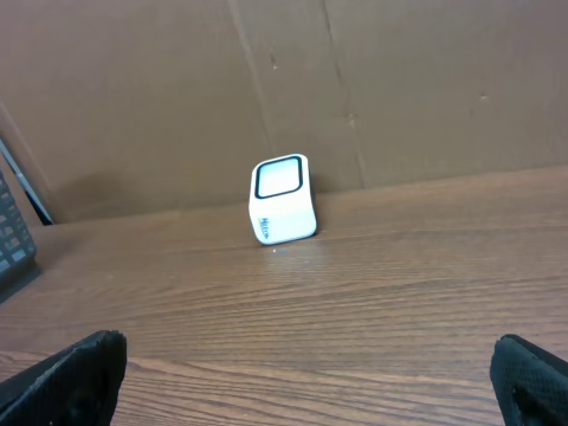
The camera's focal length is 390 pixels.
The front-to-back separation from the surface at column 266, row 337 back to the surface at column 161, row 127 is 36.2 cm.
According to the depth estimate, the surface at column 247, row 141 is 69.1 cm from the camera.
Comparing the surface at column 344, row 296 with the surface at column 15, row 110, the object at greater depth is the surface at column 15, row 110.
